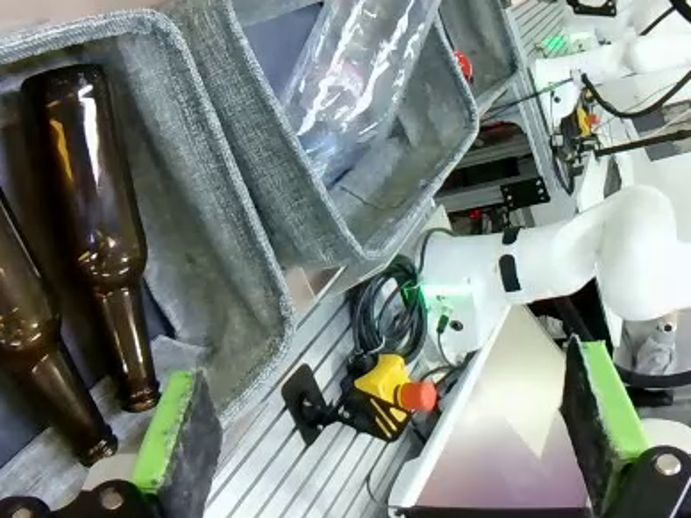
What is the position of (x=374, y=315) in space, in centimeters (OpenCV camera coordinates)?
(3.9, 7.7, 87.1)

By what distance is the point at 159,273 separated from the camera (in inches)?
16.04

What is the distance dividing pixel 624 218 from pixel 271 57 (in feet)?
1.774

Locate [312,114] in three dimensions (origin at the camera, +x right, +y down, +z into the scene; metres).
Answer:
(-0.029, -0.124, 0.549)

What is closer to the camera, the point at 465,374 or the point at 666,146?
the point at 465,374

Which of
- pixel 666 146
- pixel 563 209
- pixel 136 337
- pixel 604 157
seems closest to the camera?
pixel 136 337

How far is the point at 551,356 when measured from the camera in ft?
4.239

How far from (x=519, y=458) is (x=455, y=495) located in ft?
0.670

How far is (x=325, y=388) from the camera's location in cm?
77.7

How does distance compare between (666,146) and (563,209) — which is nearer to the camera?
(563,209)

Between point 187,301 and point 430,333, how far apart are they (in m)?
0.604

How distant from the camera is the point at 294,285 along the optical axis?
0.533m

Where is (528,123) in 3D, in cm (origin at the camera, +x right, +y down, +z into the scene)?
(54.2, -39.7, 183.0)

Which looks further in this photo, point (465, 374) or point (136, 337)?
point (465, 374)

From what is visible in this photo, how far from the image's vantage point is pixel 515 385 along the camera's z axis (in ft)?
3.722

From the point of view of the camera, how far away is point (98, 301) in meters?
0.339

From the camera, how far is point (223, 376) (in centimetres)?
39.4

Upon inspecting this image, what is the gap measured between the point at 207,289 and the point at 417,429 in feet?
1.980

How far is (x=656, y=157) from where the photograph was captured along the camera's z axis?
2953mm

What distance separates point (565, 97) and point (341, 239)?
1.657m

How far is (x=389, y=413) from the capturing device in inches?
30.80

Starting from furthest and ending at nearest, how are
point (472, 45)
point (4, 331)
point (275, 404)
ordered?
point (472, 45) → point (275, 404) → point (4, 331)

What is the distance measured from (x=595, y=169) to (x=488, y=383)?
132.3cm
